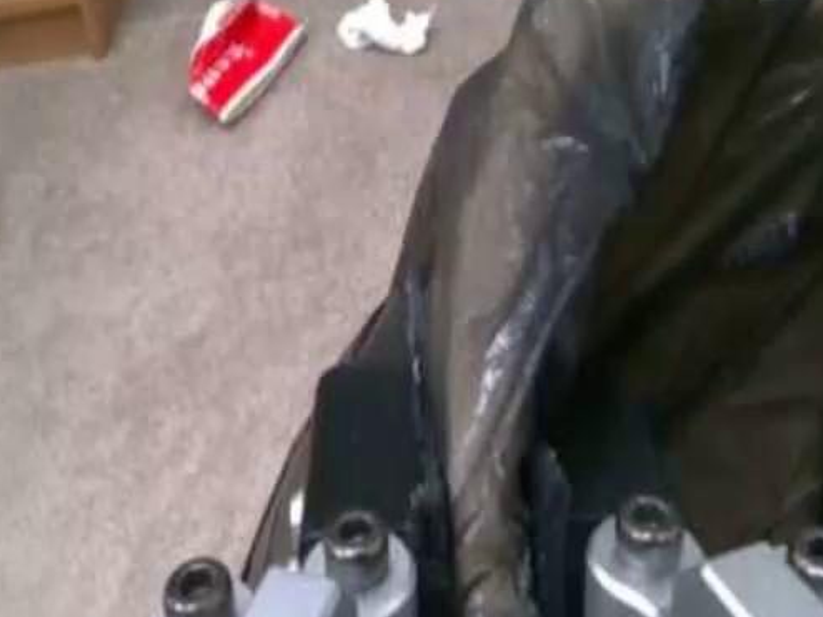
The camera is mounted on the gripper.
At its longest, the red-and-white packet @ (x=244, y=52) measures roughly 15 cm.
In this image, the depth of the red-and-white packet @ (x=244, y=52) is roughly 95 cm.
